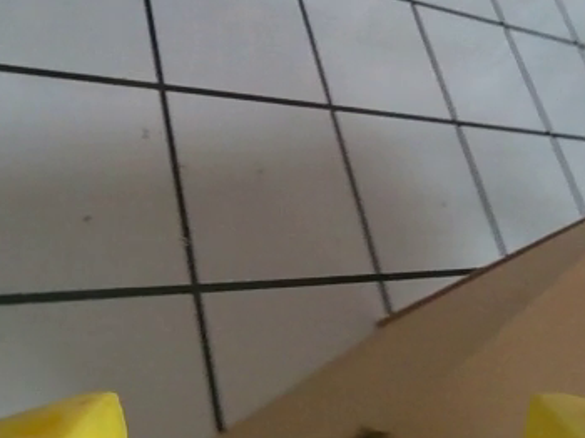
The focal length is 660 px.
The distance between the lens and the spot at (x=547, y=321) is 6.0 in.
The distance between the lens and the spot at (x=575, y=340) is 6.1 in.
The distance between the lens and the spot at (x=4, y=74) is 10.8 in.
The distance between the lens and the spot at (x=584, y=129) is 19.9 in.
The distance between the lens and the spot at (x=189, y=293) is 10.9 in.
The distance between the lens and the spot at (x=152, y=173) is 11.5 in.
